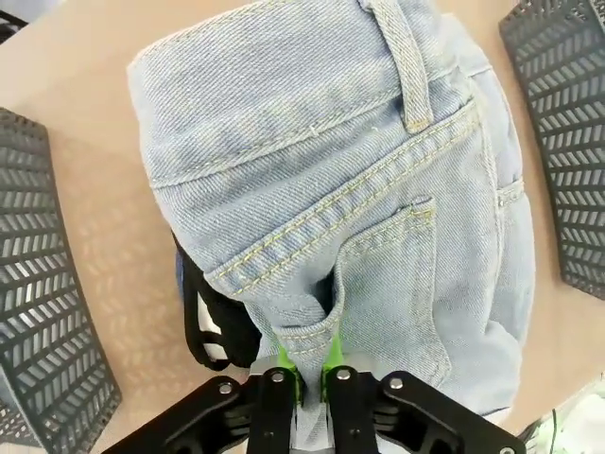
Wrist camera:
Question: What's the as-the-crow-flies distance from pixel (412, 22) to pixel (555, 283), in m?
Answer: Roughly 0.305 metres

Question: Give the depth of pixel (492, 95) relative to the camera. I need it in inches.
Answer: Roughly 5.8 inches

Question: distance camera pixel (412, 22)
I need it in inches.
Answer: Roughly 3.9 inches

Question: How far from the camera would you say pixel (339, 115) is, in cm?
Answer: Roughly 10.1 centimetres

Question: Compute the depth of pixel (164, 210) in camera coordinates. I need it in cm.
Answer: Roughly 10.4 centimetres

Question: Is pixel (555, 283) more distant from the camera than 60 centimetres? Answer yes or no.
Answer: No

